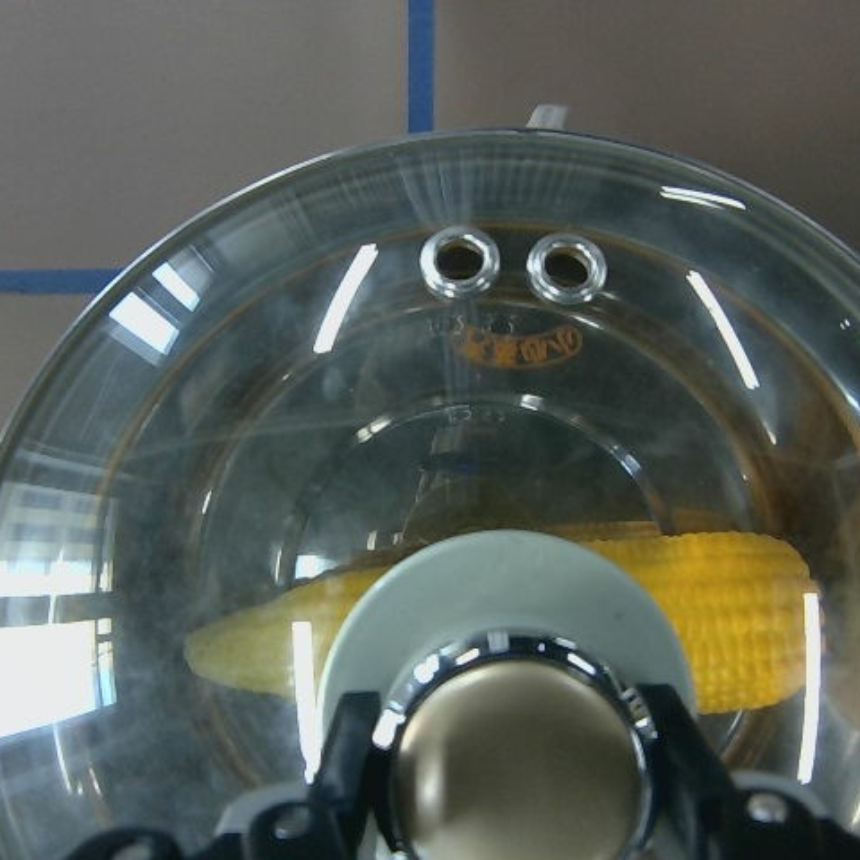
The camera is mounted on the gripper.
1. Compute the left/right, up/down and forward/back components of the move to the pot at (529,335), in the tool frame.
0.5 inches right / 3.1 inches up / 3.6 inches forward
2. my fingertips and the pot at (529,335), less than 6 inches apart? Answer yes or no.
Yes
